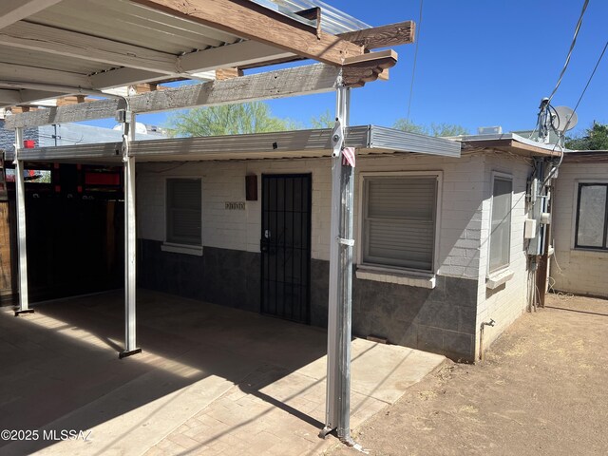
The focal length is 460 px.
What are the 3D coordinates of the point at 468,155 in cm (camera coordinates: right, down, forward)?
(194, -86, 548)

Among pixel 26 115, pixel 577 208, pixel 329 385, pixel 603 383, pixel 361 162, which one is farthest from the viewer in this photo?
pixel 577 208

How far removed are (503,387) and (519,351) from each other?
1.26 m

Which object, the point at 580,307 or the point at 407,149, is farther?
the point at 580,307

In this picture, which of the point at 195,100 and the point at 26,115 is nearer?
the point at 195,100

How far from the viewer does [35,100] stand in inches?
253

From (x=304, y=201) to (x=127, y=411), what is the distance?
3685 millimetres

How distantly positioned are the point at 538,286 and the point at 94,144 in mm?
7516

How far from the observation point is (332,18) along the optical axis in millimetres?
3691

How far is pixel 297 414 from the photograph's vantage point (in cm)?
426

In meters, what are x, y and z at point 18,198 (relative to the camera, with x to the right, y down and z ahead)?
(-4.44, -0.47, 7.23)

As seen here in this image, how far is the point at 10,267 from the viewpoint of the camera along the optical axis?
25.6ft

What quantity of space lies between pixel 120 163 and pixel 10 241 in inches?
88.2

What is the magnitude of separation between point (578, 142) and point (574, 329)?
25.6 m

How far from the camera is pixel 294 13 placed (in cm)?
341

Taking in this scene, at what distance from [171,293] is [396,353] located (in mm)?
4758

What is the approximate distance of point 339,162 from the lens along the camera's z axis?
12.2ft

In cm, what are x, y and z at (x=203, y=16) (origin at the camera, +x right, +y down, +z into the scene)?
(-59, -125, 274)

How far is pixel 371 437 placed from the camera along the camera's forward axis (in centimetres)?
393

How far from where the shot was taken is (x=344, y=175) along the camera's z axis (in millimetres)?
3754

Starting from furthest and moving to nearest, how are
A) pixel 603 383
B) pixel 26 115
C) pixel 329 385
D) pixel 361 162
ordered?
pixel 26 115 → pixel 361 162 → pixel 603 383 → pixel 329 385

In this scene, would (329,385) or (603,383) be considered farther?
(603,383)

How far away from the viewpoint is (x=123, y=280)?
9164mm
